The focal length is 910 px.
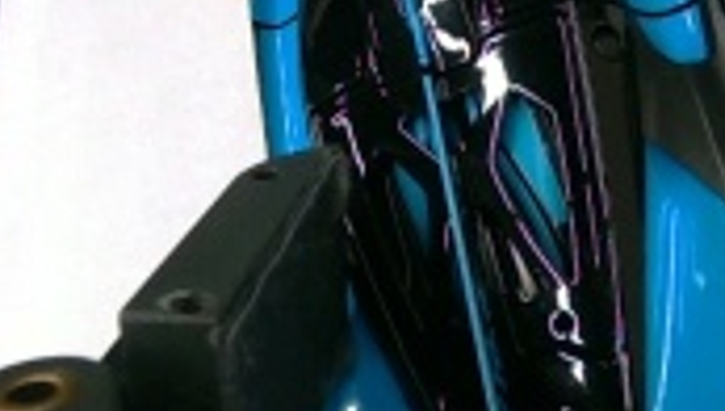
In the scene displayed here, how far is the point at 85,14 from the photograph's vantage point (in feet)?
0.638

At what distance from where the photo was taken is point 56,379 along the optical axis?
67mm

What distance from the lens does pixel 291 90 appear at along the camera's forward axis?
109 mm

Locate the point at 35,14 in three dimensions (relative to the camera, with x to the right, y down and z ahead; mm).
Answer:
(-68, -41, 203)

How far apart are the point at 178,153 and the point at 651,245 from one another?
0.341 ft

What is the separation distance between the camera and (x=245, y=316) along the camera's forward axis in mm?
69

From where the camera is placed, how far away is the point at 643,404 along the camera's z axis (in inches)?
3.02

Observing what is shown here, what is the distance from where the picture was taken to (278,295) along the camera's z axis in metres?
0.075

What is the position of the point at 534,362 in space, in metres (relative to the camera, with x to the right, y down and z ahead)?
(0.016, 0.014, 0.081)

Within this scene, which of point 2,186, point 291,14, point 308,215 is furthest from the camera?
point 2,186

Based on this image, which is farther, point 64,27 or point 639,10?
point 64,27

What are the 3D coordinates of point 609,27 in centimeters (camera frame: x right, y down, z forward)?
(2.5, -1.8, 8.7)

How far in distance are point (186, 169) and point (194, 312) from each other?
97 mm

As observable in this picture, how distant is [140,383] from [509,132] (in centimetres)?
4.0

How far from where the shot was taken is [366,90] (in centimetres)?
9.7

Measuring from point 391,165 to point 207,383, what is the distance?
0.110 feet

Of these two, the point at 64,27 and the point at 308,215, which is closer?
the point at 308,215

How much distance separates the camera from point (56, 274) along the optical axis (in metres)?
0.170

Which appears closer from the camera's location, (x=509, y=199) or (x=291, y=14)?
(x=509, y=199)

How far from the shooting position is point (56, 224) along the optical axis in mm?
175

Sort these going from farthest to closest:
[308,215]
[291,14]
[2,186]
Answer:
[2,186], [291,14], [308,215]

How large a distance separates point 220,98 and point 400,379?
0.301 ft
